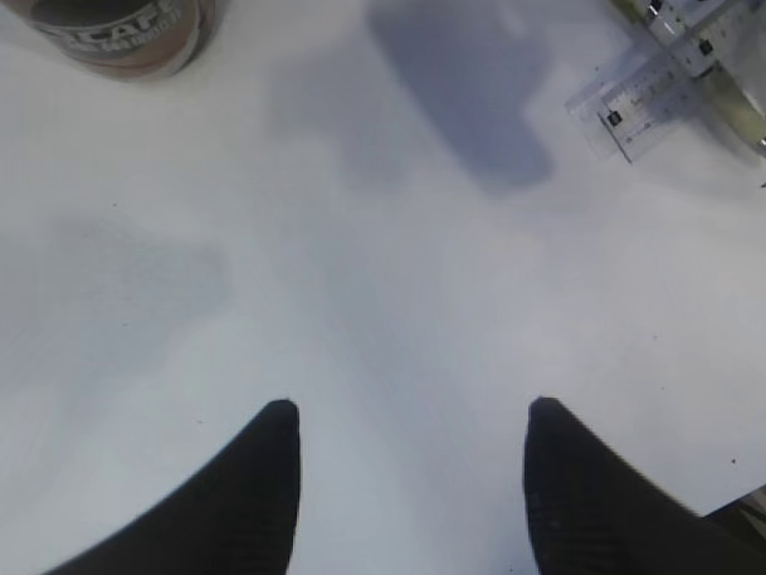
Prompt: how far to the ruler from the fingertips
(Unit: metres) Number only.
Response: 0.21

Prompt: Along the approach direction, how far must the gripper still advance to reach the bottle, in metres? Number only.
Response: 0.10

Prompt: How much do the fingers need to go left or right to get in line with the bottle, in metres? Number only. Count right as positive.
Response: -0.09

